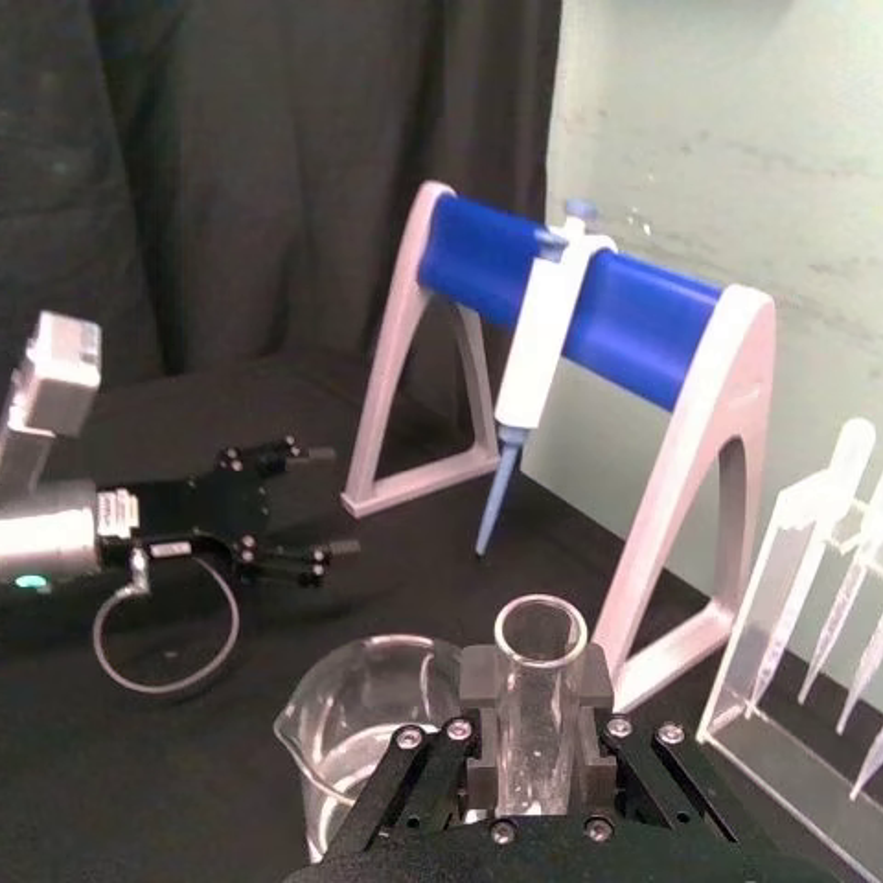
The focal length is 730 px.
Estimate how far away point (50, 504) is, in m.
0.399
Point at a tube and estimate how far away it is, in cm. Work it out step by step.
Pixel: (541, 633)
Opposite edges: (497, 704), (578, 704)
Span in the image = 578 - 497 = 81 px
True span ≈ 1.6 cm
Distance from the camera = focal length × true span / span in the image = 730 × 1.6 / 81 = 14.4 cm
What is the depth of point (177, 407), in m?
0.783
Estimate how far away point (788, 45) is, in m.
0.689
